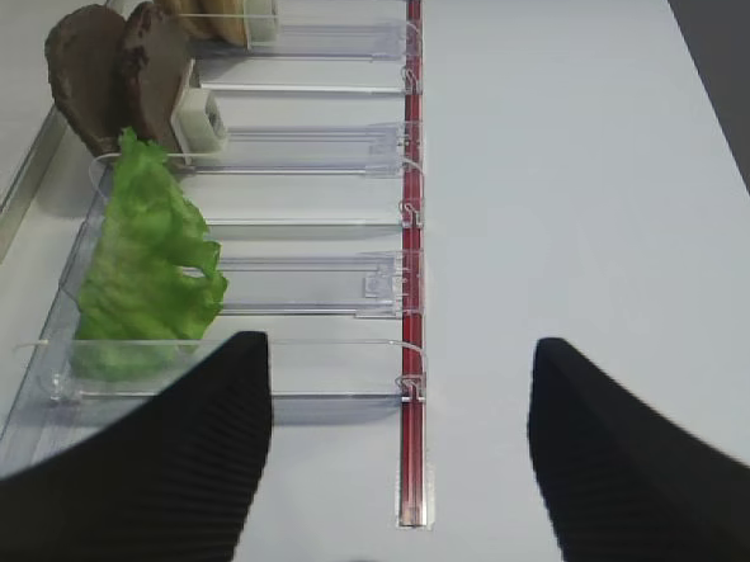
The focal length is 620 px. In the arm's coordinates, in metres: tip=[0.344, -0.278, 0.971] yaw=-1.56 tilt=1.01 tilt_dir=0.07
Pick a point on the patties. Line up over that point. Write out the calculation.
Patties: pixel (126, 74)
Where the gripper would land: (440, 537)
Offset right in the image ≈ -0.148 m
Offset up in the image ≈ 0.199 m
Image right, in the arm's axes = (cos(yaw), sin(yaw)) = (cos(-1.56), sin(-1.56)) = (0.011, -1.000)
Image up, in the arm's axes = (-sin(yaw), cos(yaw)) = (1.000, 0.011)
Move = offset right · image right + offset up · image up = -0.148 · (0.011, -1.000) + 0.199 · (1.000, 0.011) = (0.197, 0.150) m
Goal = tip + move = (0.344, -0.278) + (0.197, 0.150) = (0.541, -0.128) m
Distance to move = √(0.197² + 0.150²) = 0.248 m
Already lined up (within 0.02 m)? 0.248 ≥ 0.02, so no
